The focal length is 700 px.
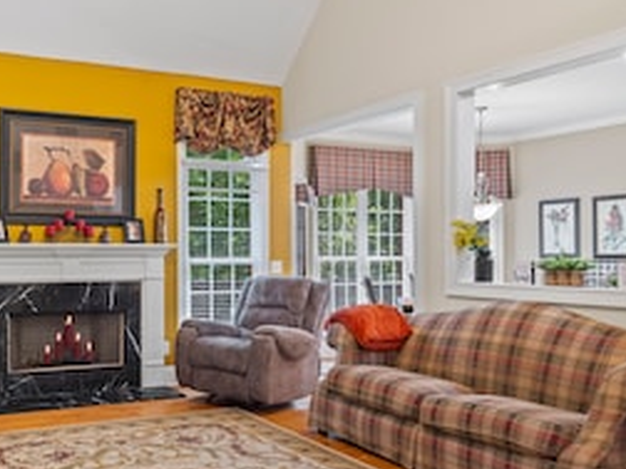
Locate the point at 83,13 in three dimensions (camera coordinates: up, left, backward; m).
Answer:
(1.78, 1.85, -5.40)

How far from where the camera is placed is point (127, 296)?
5787 millimetres

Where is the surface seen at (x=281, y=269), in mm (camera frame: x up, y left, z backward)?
(-340, 342, -6857)

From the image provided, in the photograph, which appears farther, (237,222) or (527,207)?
(527,207)

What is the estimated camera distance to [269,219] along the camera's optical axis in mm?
6855

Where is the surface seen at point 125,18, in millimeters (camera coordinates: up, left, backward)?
(1771, 1547, -5585)

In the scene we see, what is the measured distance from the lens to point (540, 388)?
3.96 m

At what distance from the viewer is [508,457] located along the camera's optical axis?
341 centimetres

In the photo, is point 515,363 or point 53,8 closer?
point 515,363

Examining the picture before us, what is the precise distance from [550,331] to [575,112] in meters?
4.80

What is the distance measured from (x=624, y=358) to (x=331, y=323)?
1721 millimetres

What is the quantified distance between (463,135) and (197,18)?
242cm

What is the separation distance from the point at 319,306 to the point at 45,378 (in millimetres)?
2290

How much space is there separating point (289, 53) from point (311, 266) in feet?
7.96

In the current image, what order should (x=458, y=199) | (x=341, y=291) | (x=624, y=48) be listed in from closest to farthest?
(x=624, y=48) < (x=458, y=199) < (x=341, y=291)

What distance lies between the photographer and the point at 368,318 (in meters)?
4.64

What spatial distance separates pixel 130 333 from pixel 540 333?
3.24m

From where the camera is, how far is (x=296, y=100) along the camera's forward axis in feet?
21.6

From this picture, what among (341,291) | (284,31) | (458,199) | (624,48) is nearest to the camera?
(624,48)

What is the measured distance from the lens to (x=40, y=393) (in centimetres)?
527

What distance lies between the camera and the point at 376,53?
5623 millimetres

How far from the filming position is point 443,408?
3.69 metres

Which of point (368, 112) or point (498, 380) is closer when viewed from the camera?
point (498, 380)
